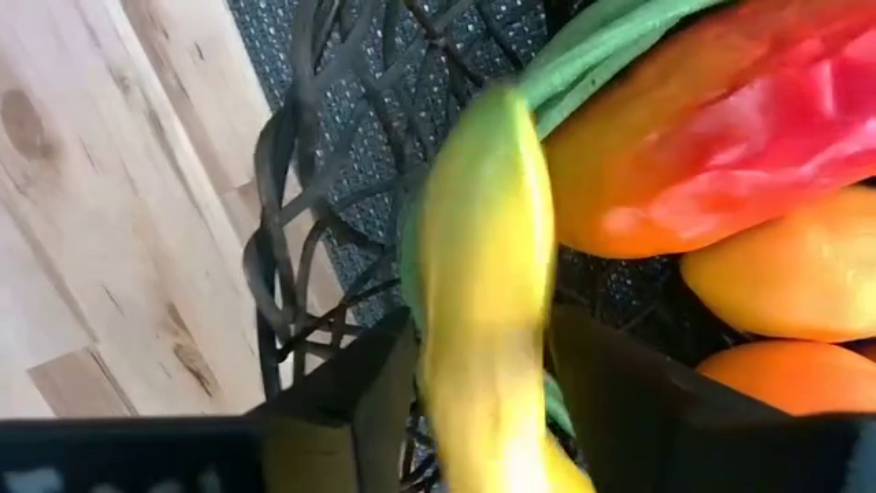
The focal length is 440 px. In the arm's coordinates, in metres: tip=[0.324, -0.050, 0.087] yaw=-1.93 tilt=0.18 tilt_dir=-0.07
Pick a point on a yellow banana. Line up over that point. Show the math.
Yellow banana: pixel (481, 247)
Where the gripper would land: (489, 321)
Gap right in the picture ~ -0.003 m
Gap up in the picture ~ 0.019 m
Picture right, in the arm's axes = (cos(yaw), sin(yaw)) = (cos(-1.93), sin(-1.93)) = (-0.352, -0.936)
Picture up, in the arm's axes = (-sin(yaw), cos(yaw)) = (0.936, -0.352)
Move = gap right * picture right + gap up * picture up = -0.003 * (-0.352, -0.936) + 0.019 * (0.936, -0.352) = (0.019, -0.004) m
Goal = tip + move = (0.324, -0.050) + (0.019, -0.004) = (0.343, -0.054) m
Length of the move = sqrt(0.019**2 + (-0.004)**2) = 0.019 m
Already lined up (within 0.02 m)? 0.019 < 0.02, so yes
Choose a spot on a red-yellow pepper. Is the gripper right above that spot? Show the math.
Red-yellow pepper: pixel (739, 123)
Where the gripper would land: (489, 321)
Gap right in the picture ~ 0.065 m
Gap up in the picture ~ 0.048 m
Picture right, in the arm's axes = (cos(yaw), sin(yaw)) = (cos(-1.93), sin(-1.93)) = (-0.352, -0.936)
Picture up, in the arm's axes = (-sin(yaw), cos(yaw)) = (0.936, -0.352)
Move = gap right * picture right + gap up * picture up = 0.065 * (-0.352, -0.936) + 0.048 * (0.936, -0.352) = (0.022, -0.078) m
Goal = tip + move = (0.324, -0.050) + (0.022, -0.078) = (0.346, -0.128) m
Length of the move = sqrt(0.022**2 + (-0.078)**2) = 0.081 m
Lined up (within 0.02 m)? 0.081 >= 0.02, so no
